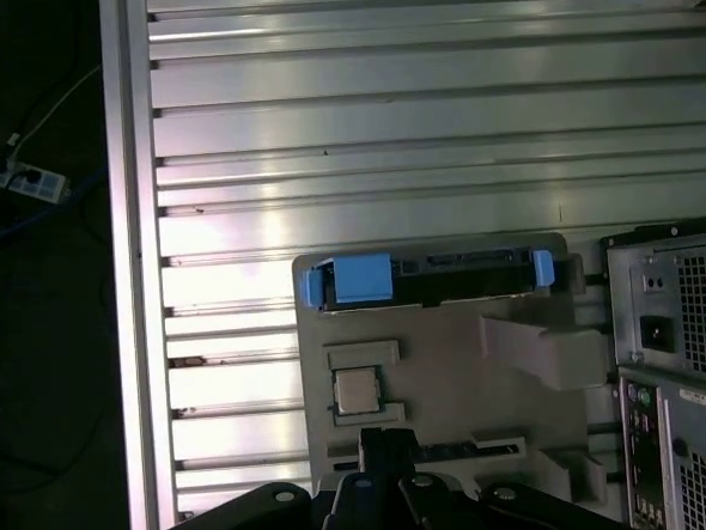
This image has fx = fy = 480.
Depth estimate for the disk seen at (426,279), please.
Answer: 22.3 centimeters
What's nearer the camera in this picture, the small square chip seen at (357,390) or the spot at (58,451)?
Answer: the small square chip seen at (357,390)
In this image, which is closer: the spot at (372,519) or the spot at (474,78)?
Answer: the spot at (372,519)
Measured from the camera, is the spot at (513,73) farther than the spot at (0,293)?
Answer: no
Need the farther of the spot at (365,394) and the spot at (22,308) from the camera.
Answer: the spot at (22,308)
How much distance lies between the small square chip seen at (357,390) and the disk seen at (426,279), point to point?
Answer: 16.3 centimeters
